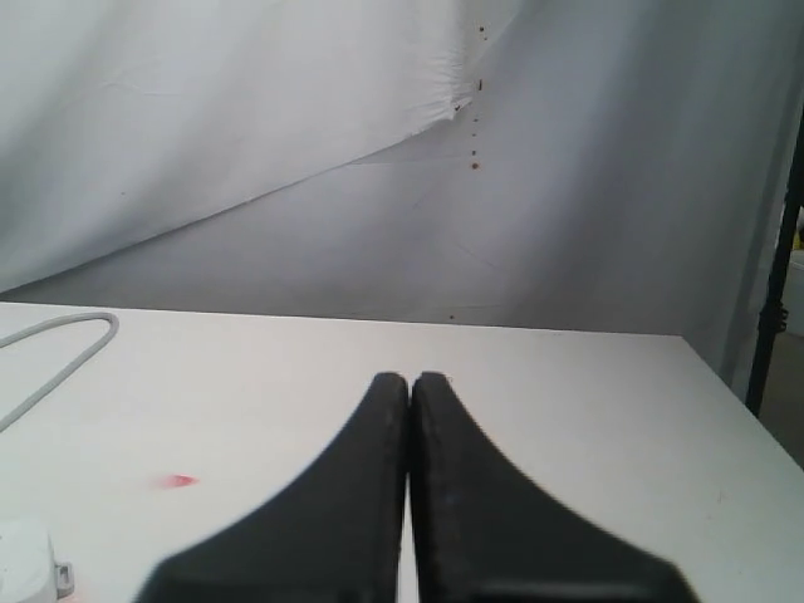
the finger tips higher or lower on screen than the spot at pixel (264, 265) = lower
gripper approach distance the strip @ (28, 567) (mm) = 155
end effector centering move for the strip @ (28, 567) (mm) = left by 195, down by 185
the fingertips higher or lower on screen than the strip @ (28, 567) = higher
